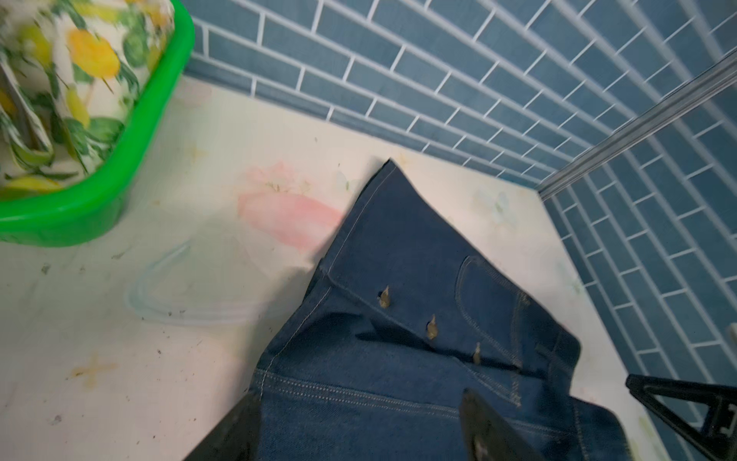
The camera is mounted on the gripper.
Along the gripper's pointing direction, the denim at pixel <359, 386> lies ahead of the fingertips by 9 cm.
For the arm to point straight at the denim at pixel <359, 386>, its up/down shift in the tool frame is 12 cm down.
